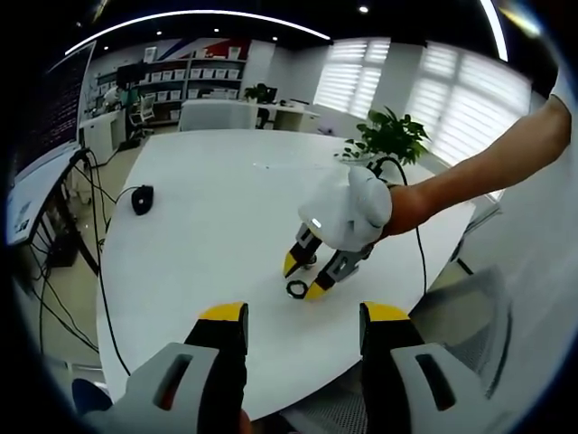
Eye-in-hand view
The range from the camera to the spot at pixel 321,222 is 0.166 meters.
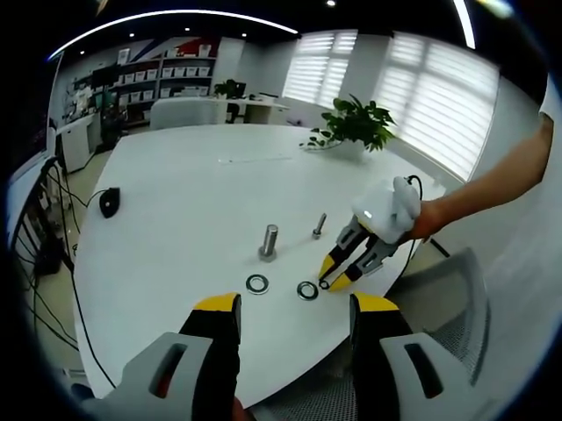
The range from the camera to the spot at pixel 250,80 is 3.661 meters.
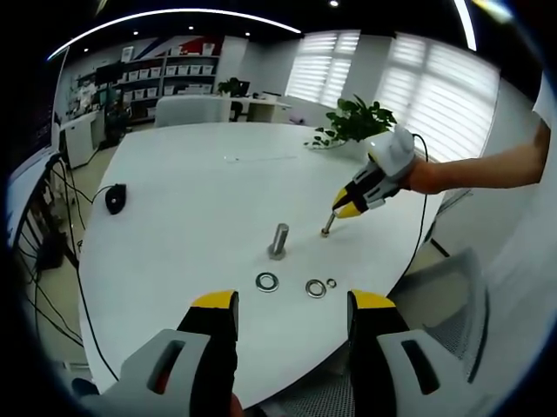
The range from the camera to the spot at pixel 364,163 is 0.976 meters.
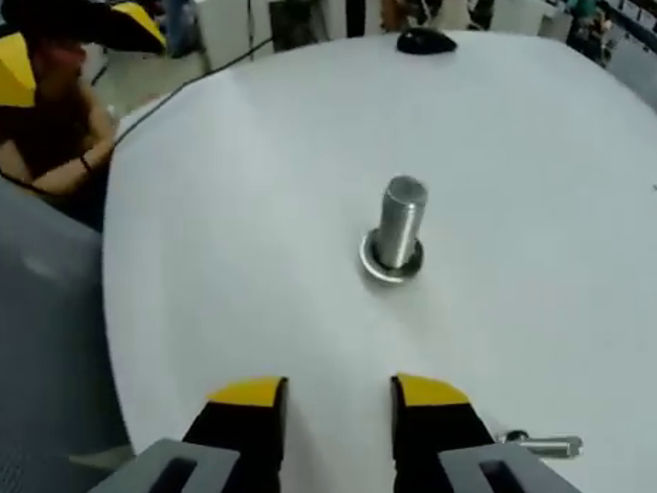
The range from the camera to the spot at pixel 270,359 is 0.153 meters.
